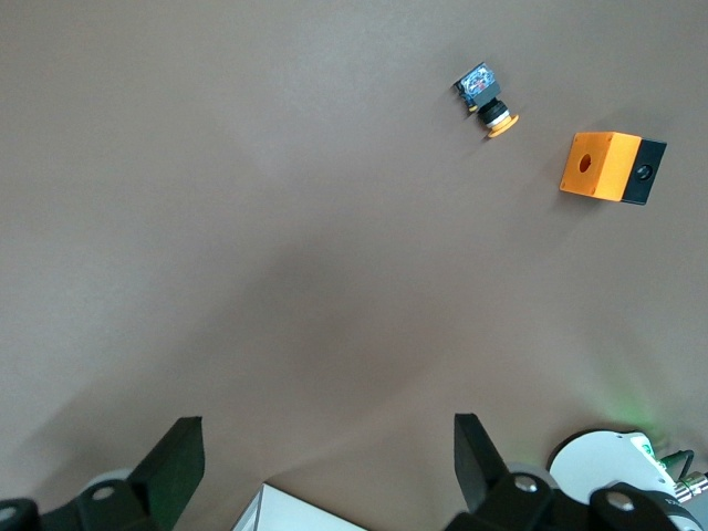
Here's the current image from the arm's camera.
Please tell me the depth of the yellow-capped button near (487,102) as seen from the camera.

approx. 48.1 cm

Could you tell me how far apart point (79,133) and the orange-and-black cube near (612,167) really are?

approx. 59.8 cm

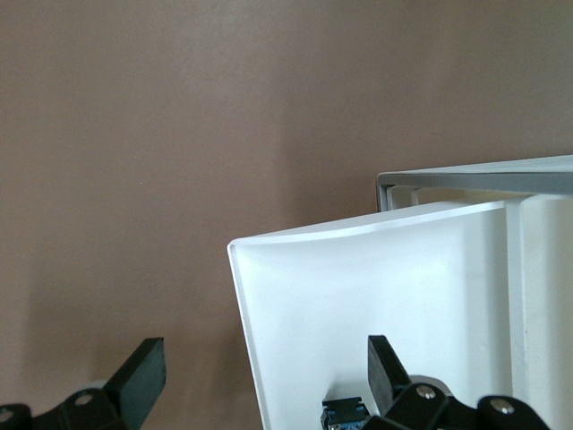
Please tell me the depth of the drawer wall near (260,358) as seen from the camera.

approx. 26.0 cm

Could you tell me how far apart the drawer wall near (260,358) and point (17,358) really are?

approx. 33.1 cm

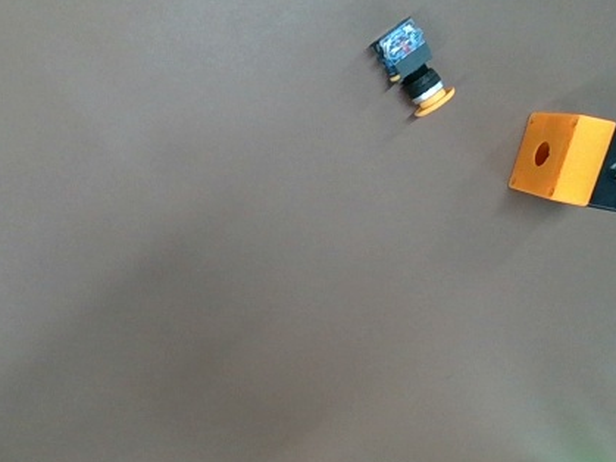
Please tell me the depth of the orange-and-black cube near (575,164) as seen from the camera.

approx. 50.0 cm

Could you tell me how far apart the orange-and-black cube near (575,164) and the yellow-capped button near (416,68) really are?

approx. 15.4 cm

